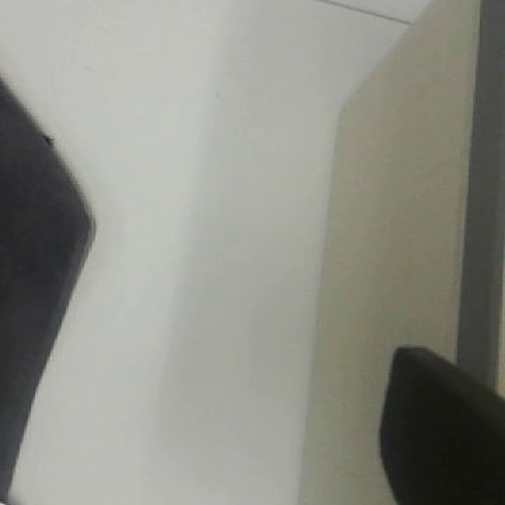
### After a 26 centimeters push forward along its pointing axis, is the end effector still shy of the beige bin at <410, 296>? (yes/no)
no

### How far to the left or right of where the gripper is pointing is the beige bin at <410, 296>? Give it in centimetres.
10.8 centimeters to the right

